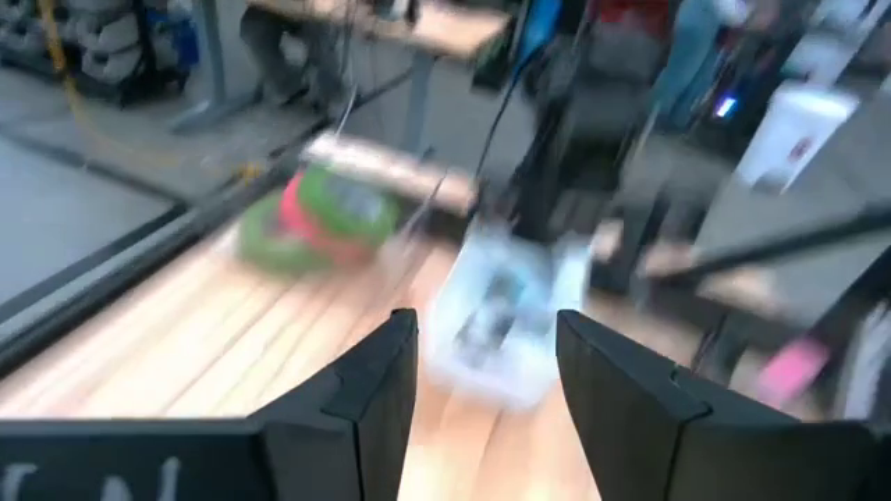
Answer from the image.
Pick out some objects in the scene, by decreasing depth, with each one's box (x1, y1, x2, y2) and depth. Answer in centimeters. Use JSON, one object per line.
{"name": "white bucket", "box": [735, 84, 859, 192], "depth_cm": 293.4}
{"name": "pink object", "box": [280, 174, 370, 263], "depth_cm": 50.2}
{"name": "wooden desk", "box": [0, 138, 696, 501], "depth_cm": 43.7}
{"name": "pink object", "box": [757, 338, 830, 408], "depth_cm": 42.8}
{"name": "white bucket", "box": [423, 223, 590, 411], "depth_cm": 38.7}

